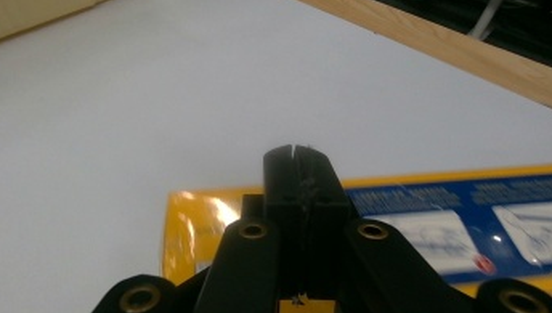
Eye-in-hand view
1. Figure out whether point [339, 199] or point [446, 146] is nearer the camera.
Point [339, 199] is closer.
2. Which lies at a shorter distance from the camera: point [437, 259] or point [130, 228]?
Point [437, 259] sits closer.
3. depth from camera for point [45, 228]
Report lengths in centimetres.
Point [45, 228] sits about 17.2cm away.
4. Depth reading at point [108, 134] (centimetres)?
It's 21.6cm away.
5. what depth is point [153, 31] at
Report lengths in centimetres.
Somewhere near 29.2cm.
